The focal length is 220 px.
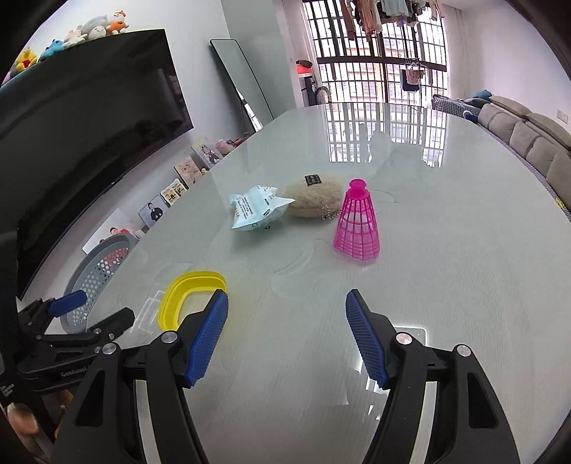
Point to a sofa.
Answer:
[528, 135]

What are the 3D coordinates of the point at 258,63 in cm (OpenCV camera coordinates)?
(-27.5, -176.5, 160.1)

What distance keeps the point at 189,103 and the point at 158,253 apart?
150.5 cm

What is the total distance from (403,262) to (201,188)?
0.37m

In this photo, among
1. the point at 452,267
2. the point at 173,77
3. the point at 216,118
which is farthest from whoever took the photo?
the point at 216,118

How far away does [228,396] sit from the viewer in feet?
0.44

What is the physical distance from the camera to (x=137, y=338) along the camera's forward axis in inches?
7.07

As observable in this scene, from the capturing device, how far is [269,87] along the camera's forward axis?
179.5 cm

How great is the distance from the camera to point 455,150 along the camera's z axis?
1.188 feet

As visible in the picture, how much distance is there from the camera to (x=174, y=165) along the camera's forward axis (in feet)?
4.00

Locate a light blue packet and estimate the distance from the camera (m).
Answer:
(255, 210), 0.238 m

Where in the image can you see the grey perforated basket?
(96, 271)

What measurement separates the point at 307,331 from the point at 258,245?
0.386 ft

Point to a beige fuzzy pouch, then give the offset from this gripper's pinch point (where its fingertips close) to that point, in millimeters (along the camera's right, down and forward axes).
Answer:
[314,196], offset (29, -88, 105)

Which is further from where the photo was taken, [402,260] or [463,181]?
[463,181]

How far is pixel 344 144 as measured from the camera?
0.43m

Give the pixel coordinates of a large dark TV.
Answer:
[89, 142]

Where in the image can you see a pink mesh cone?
(357,225)

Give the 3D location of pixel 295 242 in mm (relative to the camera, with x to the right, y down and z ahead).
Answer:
(10, -2, 242)

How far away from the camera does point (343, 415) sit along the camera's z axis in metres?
0.11

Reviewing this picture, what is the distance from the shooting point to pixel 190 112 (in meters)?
1.27

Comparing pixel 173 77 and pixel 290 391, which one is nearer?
pixel 290 391

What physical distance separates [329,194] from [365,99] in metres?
3.88
